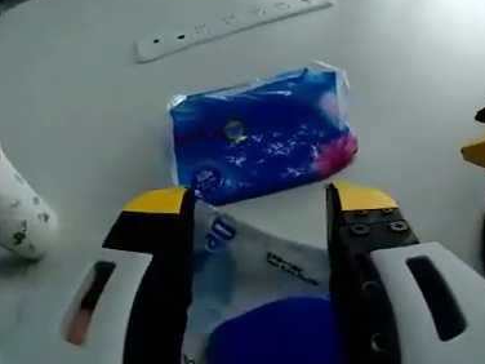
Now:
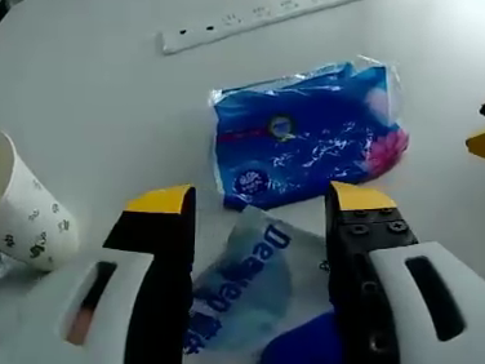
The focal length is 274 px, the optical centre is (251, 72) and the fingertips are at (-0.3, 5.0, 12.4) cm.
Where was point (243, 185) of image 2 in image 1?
[198, 182]
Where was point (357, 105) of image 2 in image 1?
[309, 109]
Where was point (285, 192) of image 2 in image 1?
[237, 190]
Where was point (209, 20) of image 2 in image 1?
[181, 28]
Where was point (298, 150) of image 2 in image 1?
[251, 151]
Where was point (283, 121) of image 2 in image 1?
[236, 125]
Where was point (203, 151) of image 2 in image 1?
[160, 151]
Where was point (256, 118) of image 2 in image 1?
[209, 121]
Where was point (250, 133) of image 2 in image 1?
[205, 135]
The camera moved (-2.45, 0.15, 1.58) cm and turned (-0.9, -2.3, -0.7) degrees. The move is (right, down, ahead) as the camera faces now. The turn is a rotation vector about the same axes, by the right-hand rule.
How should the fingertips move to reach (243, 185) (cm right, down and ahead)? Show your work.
Match in image 1: (198, 182)
Lens distortion: too large to triangulate
Depth ≈ 15.8 cm
Right of the camera ≈ -0.5 cm
Down from the camera ≈ 6.9 cm
From the fingertips = (right, down, depth) - fingertips = (-0.5, 6.9, 15.8) - (-0.3, 5.0, 12.4) = (-0.2, 1.9, 3.4) cm
Between the fingers? no
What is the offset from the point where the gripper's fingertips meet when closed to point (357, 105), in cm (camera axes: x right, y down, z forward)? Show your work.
Match in image 1: (309, 109)
Lens distortion: too large to triangulate
Depth ≈ 18.7 cm
Right of the camera ≈ 7.7 cm
Down from the camera ≈ 2.4 cm
From the fingertips = (right, down, depth) - fingertips = (7.7, 2.4, 18.7) - (-0.3, 5.0, 12.4) = (8.0, -2.6, 6.3) cm
Between the fingers? no
